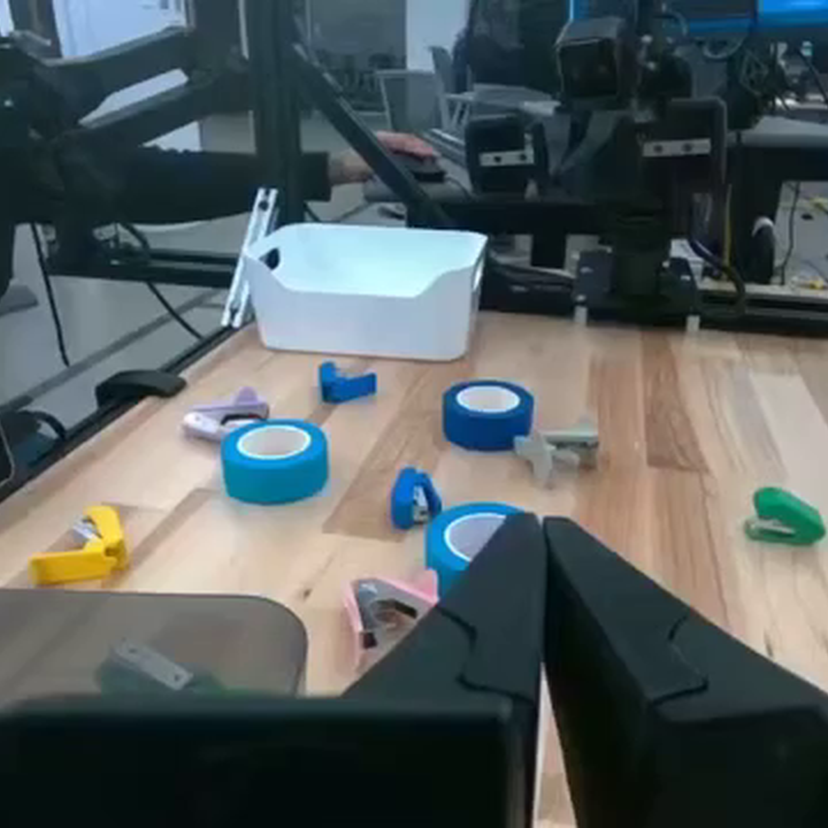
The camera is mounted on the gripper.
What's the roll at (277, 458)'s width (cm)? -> 5.8 cm
